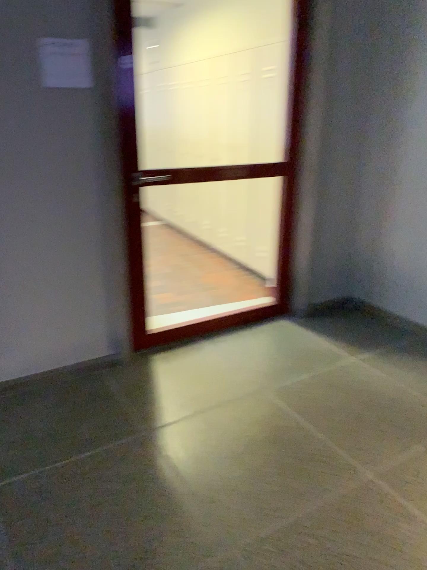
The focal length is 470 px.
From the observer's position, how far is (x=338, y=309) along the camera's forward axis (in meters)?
3.54

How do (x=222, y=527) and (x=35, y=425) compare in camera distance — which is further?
(x=35, y=425)

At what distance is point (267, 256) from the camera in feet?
13.5

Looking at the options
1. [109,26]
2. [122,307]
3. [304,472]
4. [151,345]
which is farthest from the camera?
[151,345]

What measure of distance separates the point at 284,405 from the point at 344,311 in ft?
4.38

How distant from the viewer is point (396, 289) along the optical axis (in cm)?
331

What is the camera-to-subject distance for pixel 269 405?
2395 mm

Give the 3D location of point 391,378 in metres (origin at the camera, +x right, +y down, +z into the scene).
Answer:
(1.00, 0.56, 2.63)

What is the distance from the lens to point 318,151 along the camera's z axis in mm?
3047

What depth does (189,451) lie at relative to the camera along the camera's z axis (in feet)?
6.74

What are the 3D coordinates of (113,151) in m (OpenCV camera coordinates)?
(-0.50, -0.64, 2.38)

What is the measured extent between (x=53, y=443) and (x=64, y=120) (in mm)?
1493

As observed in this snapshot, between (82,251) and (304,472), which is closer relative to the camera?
(304,472)

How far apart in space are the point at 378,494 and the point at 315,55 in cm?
241

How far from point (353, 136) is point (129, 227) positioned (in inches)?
67.9

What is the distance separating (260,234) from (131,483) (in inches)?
105

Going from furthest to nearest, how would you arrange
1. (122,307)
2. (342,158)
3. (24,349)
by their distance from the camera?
(342,158) > (122,307) > (24,349)

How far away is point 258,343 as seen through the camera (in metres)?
3.06

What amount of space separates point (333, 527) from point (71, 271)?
66.8 inches

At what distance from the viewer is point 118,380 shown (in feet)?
8.55

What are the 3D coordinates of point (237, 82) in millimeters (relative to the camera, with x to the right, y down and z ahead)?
(222, -1719, 4137)

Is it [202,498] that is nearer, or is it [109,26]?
[202,498]

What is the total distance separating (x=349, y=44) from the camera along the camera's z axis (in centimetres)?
300
